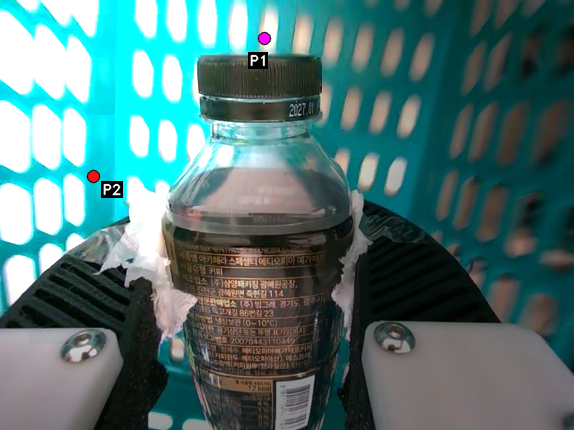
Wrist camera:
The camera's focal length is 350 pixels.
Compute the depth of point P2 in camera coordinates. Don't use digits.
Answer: twenty centimetres
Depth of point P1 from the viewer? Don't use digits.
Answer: nineteen centimetres
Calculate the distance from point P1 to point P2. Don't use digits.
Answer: twelve centimetres
